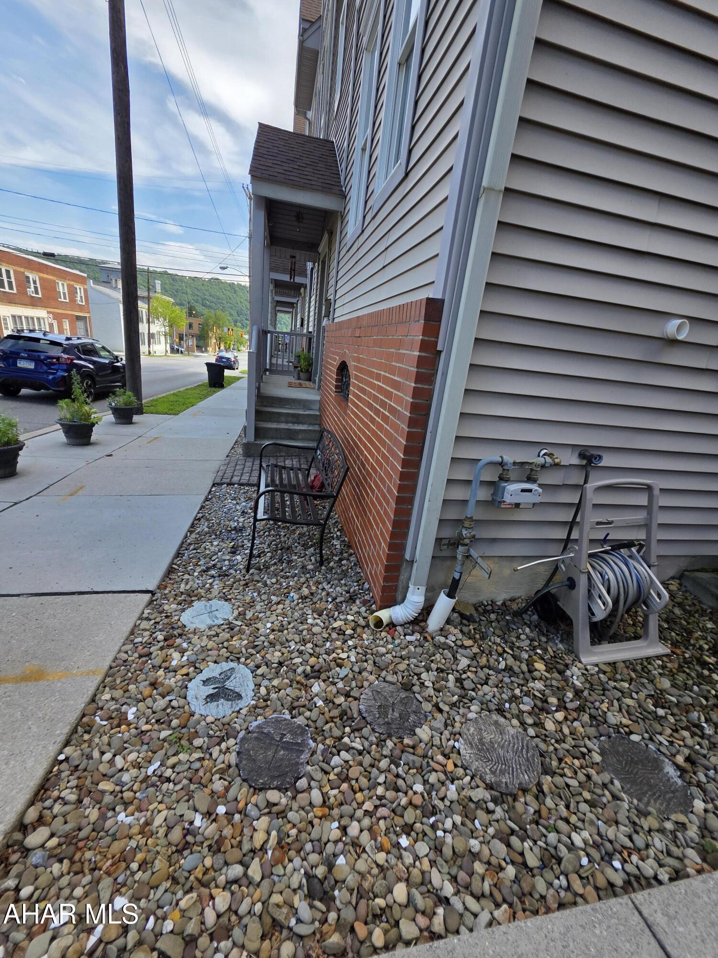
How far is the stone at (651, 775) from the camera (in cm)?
131.5
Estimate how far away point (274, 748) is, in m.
1.25
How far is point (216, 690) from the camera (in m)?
1.46
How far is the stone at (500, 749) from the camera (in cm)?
135.0
